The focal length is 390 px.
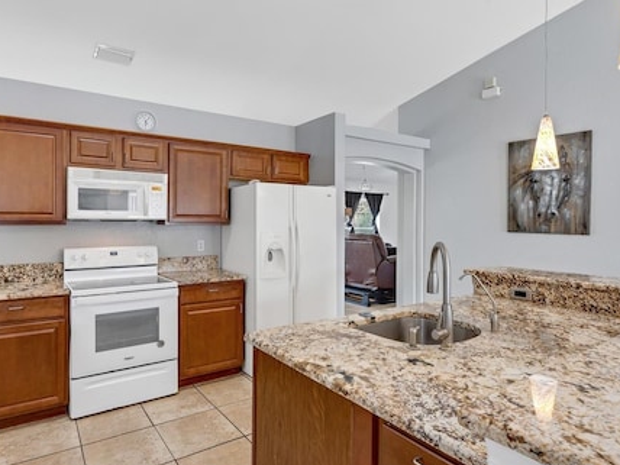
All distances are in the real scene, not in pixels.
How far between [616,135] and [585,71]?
0.69 metres

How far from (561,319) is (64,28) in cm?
360

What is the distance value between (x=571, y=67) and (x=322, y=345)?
4.10m

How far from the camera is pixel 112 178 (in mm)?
2996

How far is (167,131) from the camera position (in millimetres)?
3591

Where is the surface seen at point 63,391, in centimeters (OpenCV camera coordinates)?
(-170, 109, 260)

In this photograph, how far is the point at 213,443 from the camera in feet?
7.99

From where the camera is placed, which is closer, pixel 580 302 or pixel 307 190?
pixel 580 302

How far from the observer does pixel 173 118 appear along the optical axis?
362 cm

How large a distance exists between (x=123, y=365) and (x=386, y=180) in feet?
27.0

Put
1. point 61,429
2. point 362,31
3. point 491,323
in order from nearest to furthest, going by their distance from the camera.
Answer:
point 491,323 → point 61,429 → point 362,31

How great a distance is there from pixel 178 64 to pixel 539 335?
3246 mm

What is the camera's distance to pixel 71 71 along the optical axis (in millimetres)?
3017

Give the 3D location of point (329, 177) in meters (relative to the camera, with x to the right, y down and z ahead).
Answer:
(0.18, -0.57, 3.99)

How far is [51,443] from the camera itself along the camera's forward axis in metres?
2.35

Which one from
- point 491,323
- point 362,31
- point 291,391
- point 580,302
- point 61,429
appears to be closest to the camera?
point 291,391

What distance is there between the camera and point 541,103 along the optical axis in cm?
412

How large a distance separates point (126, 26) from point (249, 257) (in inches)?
81.3

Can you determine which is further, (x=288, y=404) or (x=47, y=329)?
(x=47, y=329)

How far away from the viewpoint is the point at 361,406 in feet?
3.52

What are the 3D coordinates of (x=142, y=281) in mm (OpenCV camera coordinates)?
(-1374, 397, 3092)

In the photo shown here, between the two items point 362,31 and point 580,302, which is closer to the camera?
point 580,302

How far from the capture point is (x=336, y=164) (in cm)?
392
